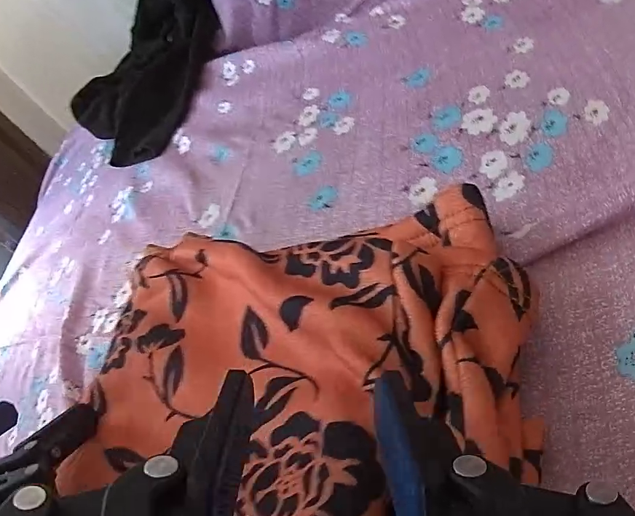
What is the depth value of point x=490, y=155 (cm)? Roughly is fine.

About 26 cm

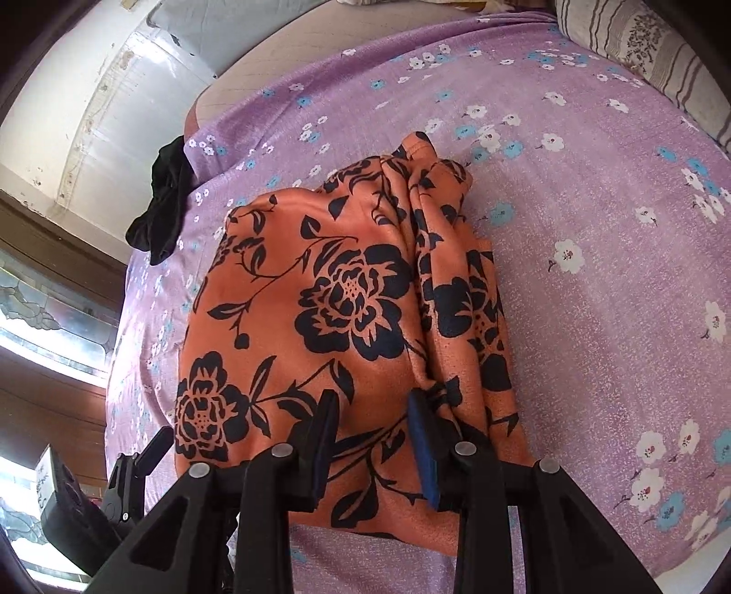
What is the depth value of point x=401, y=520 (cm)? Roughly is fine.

About 10 cm

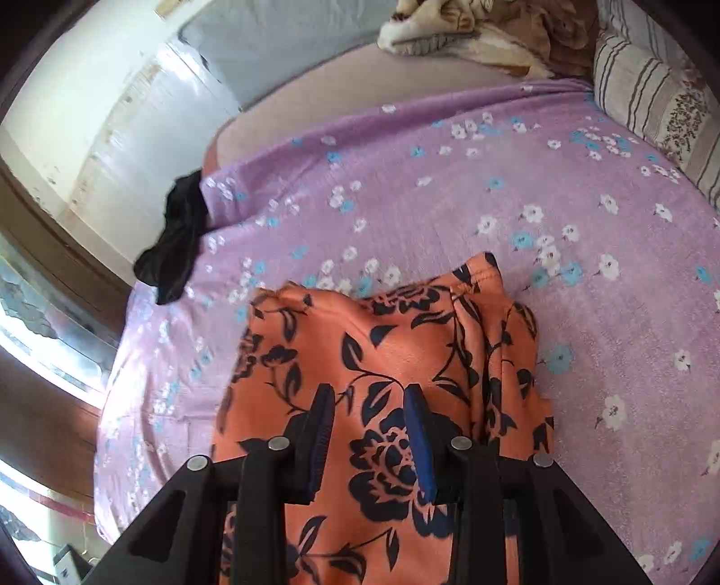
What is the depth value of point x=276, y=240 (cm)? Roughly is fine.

About 40 cm

